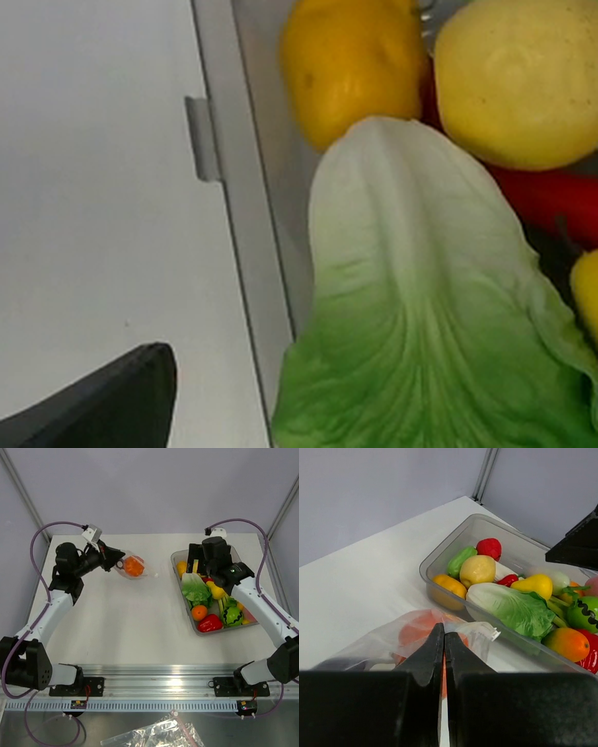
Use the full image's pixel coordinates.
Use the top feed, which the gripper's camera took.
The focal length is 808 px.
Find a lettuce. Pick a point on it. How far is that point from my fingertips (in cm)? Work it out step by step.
Where the fingertips would meet: at (401, 366), depth ≈ 14.9 cm
Lettuce: at (445, 358), depth ≈ 27.8 cm
Forward = object depth - fingertip depth = 27.8 - 14.9 = 12.9 cm
Right of the fingertips ≈ 1.3 cm
Down from the fingertips ≈ 1.4 cm
Total distance = sqrt(forward^2 + right^2 + down^2) = sqrt(12.9^2 + 1.3^2 + 1.4^2) = 13.0 cm
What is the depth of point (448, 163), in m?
0.307
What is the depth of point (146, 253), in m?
0.399
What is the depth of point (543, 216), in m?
0.332
